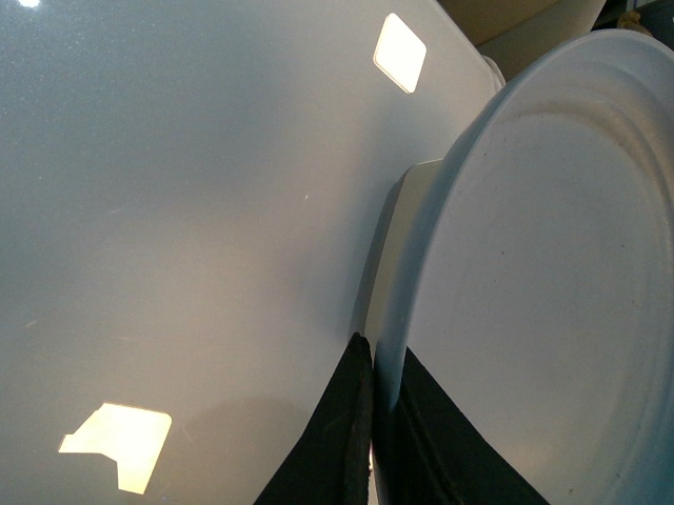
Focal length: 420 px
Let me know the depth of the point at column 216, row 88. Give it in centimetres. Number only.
38.3
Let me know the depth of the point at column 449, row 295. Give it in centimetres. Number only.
12.1
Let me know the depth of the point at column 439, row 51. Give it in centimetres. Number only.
57.4
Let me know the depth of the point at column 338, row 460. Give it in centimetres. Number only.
6.3
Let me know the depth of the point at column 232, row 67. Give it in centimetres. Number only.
39.3
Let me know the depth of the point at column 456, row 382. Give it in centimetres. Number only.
12.6
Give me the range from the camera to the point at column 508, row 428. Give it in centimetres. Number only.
14.2
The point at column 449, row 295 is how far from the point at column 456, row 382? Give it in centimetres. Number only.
2.7
